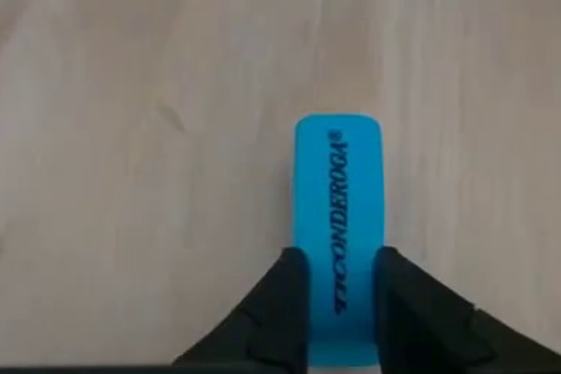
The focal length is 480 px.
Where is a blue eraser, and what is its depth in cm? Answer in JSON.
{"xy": [335, 243], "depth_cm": 10.3}
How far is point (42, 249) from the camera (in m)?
0.12
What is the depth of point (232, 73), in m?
0.14
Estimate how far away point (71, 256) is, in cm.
12.1
